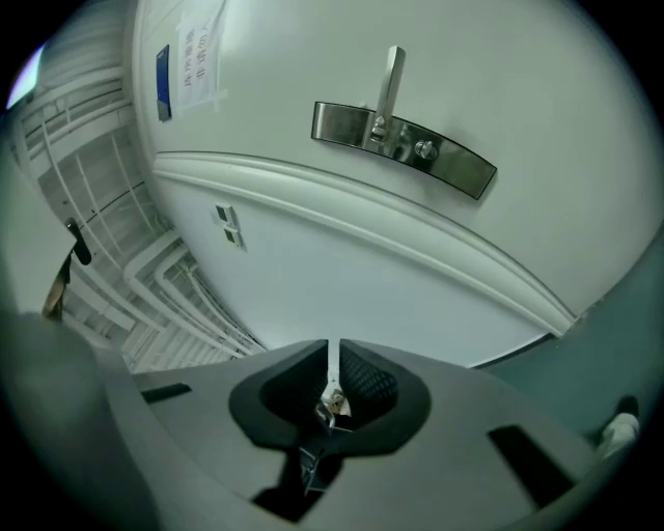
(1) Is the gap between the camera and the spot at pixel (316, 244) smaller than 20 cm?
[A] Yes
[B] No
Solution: B
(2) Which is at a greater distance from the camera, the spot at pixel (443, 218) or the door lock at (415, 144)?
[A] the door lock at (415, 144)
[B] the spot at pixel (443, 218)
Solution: B
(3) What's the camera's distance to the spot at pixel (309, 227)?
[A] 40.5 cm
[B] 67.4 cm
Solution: A
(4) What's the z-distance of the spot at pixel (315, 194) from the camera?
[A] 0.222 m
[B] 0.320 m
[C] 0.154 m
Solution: B
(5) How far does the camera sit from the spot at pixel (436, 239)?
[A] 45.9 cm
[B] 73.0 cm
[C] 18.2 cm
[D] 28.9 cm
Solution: D
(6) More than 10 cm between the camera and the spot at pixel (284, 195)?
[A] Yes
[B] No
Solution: A
